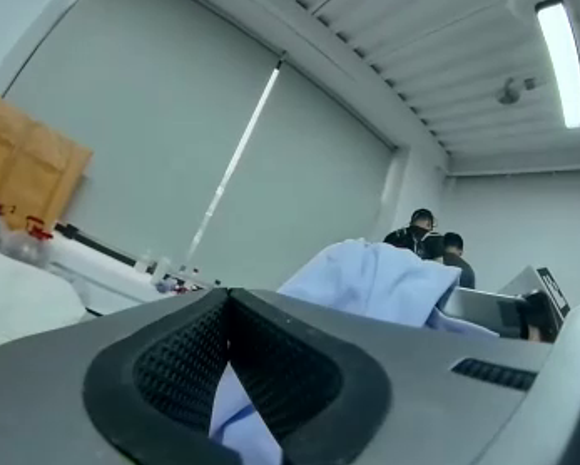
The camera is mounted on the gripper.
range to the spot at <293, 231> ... 7.8 ft.
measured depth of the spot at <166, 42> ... 4.7 ft.
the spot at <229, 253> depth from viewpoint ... 6.8 ft.
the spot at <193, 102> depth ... 5.5 ft.
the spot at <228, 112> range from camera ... 6.1 ft.
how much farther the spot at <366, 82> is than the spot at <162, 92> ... 2.6 ft.
